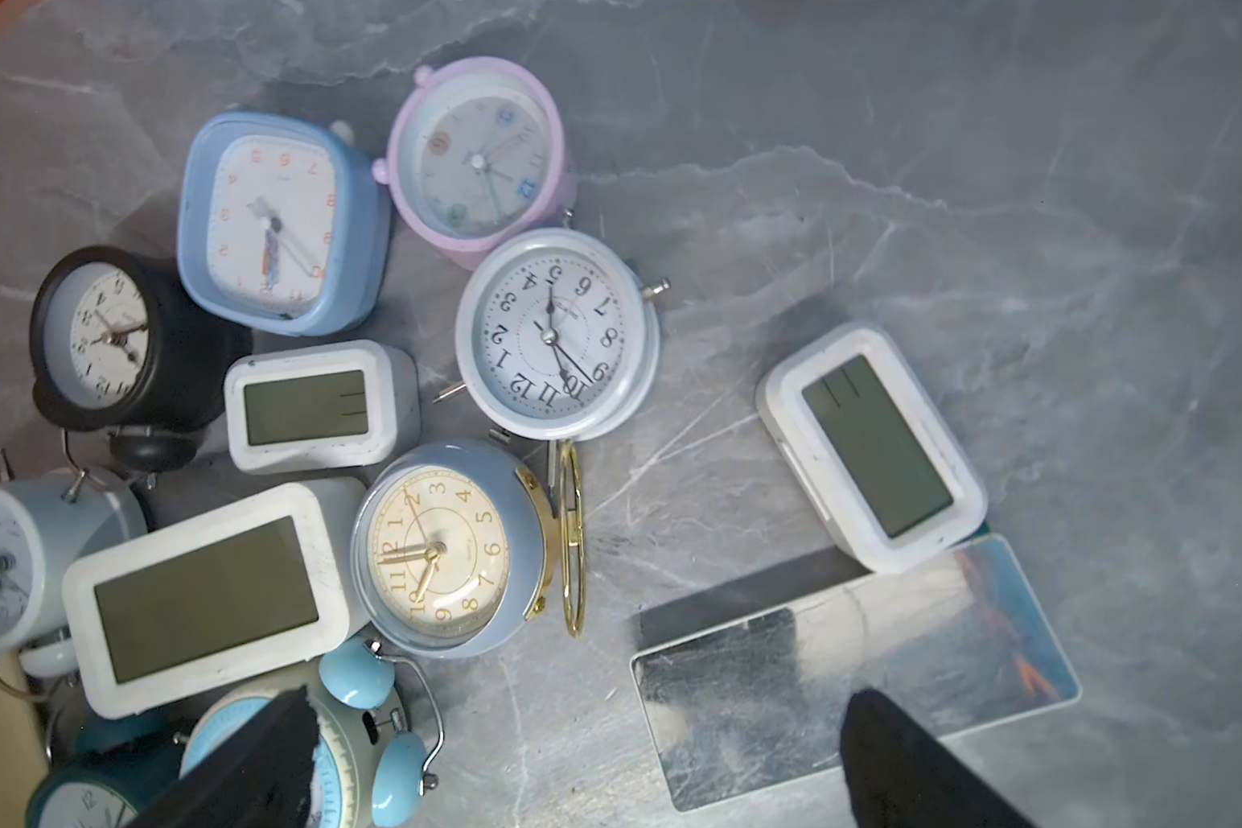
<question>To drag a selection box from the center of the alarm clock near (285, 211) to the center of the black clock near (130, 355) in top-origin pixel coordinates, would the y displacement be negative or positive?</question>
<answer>Positive.</answer>
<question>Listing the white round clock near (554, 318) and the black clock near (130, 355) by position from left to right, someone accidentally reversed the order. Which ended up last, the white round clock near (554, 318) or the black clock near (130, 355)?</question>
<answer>The black clock.</answer>
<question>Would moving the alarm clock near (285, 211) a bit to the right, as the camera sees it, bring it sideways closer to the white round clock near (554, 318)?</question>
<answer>Yes.</answer>
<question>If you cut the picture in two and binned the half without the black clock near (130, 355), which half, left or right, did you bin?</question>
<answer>Right.</answer>
